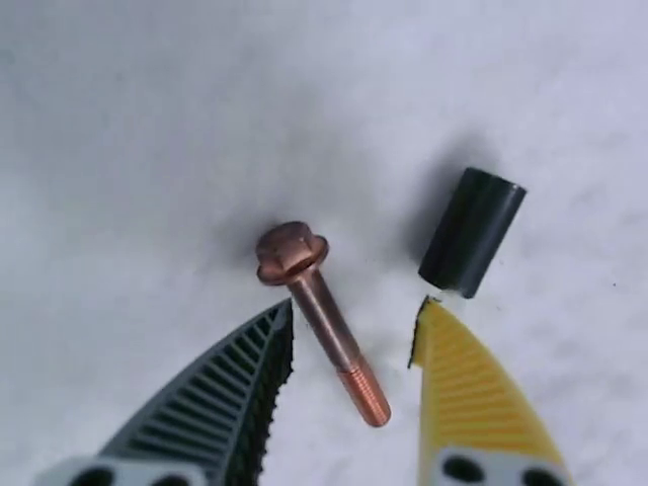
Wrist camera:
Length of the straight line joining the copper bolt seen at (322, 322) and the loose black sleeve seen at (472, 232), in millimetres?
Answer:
51 mm
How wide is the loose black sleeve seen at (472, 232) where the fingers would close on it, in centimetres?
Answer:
1.9 cm
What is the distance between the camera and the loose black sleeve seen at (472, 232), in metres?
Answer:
0.133 m
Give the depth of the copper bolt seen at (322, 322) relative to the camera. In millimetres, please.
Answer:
134 mm
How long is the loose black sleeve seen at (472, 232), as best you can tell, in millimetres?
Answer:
36 mm
